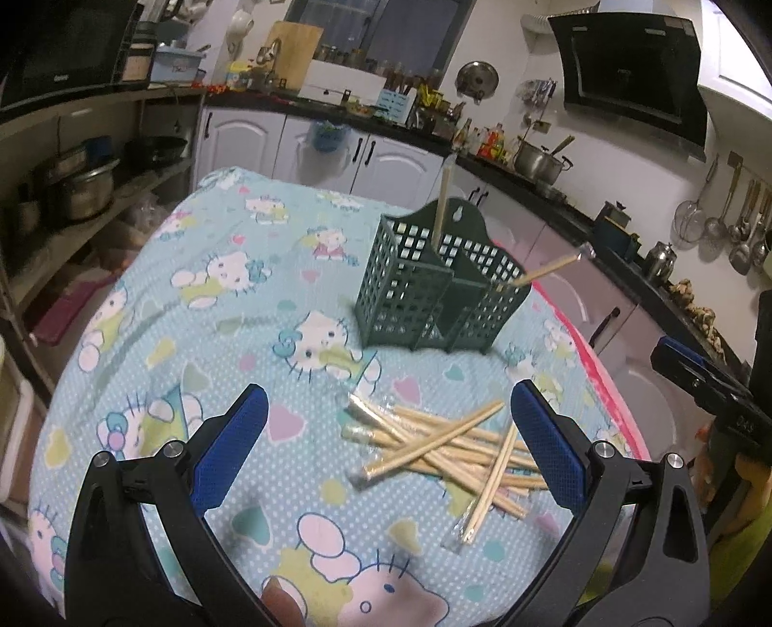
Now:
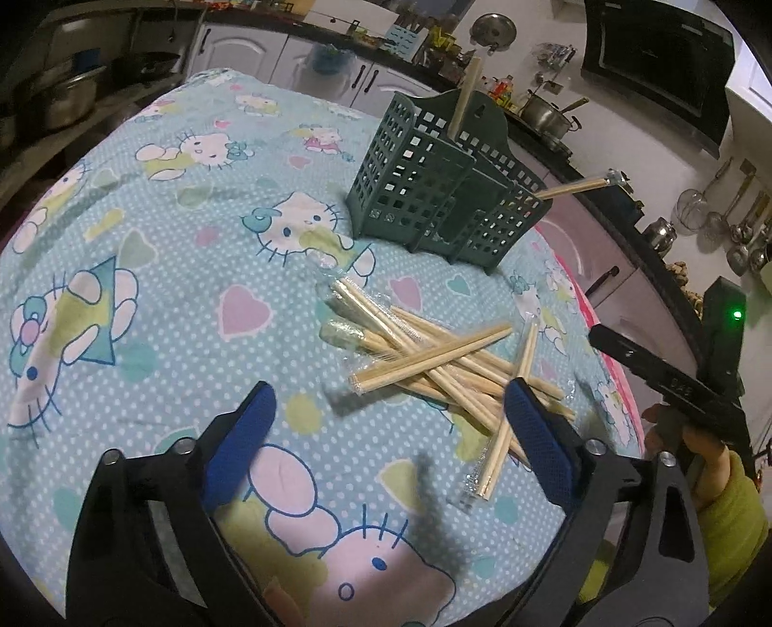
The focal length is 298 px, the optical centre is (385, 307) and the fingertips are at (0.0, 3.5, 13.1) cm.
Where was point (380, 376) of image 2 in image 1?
[387, 462]
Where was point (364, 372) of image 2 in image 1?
[374, 462]
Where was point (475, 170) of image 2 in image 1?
[455, 279]
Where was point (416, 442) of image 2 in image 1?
[416, 505]
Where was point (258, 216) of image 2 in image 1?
[284, 342]
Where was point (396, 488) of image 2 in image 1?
[401, 538]
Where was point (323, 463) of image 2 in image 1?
[348, 523]
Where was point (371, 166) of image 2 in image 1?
[370, 283]
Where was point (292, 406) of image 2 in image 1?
[325, 487]
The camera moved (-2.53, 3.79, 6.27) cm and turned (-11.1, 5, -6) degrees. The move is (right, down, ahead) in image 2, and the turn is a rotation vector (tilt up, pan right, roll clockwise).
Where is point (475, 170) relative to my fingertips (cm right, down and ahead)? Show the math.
Same point in image 1: (455, 279)
Lens distortion: too large to triangulate
Depth: about 22.1 cm
Right of the camera: about 7.5 cm
Down from the camera: about -11.3 cm
Offset = (right, down, depth) - fingertips = (7.5, -11.3, 22.1) - (0.0, 3.5, 13.1) = (7.5, -14.8, 9.0) cm
Between the fingers? no
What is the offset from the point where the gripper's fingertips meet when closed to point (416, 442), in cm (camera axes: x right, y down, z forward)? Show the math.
Same point in image 1: (416, 505)
Lens distortion: significant, but it mostly cancels in the depth
With the camera's turn undone = (416, 505) rotated by (11.1, -5, 6) degrees = (372, 431)
Parallax in x = 372 - 416 = -44 px
Pixels from centre = 372 - 385 = -13 px
Depth = (focal length * move right - pixels from centre * move ahead) / parallax = (298 * (-2.53) - (-13) * 6.27) / (-44) = (-753.94 - (-81.51)) / (-44) = -672.43 / (-44) = 15.3 cm
Right of the camera: about 1.7 cm
Down from the camera: about 7.5 cm
Offset = (right, down, depth) - fingertips = (1.7, 7.5, 15.3) - (0.0, 3.5, 13.1) = (1.7, 4.0, 2.2) cm
Between the fingers? no
